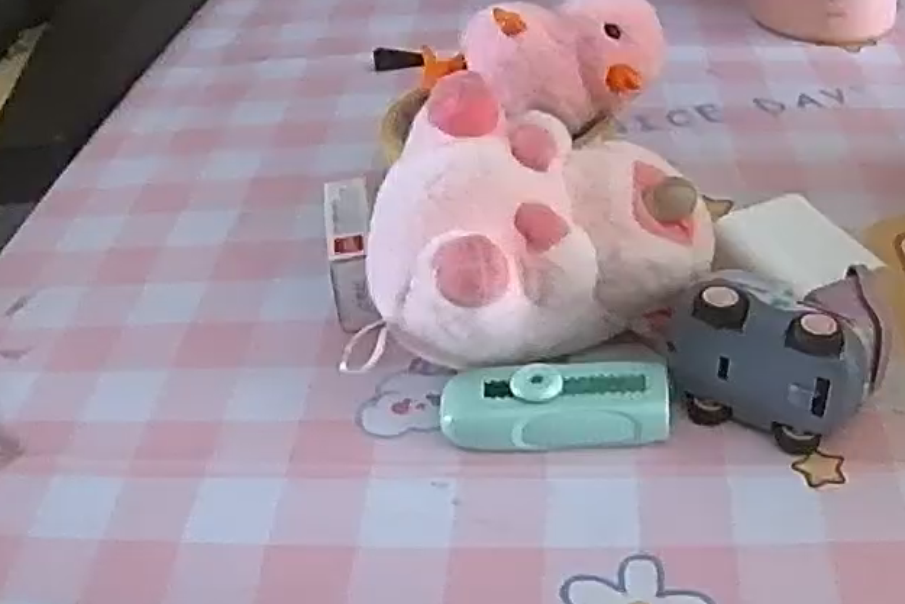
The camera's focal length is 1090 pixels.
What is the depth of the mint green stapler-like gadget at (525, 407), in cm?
31.9
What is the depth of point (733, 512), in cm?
29.4
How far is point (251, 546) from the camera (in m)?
0.304
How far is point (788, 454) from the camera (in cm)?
30.9
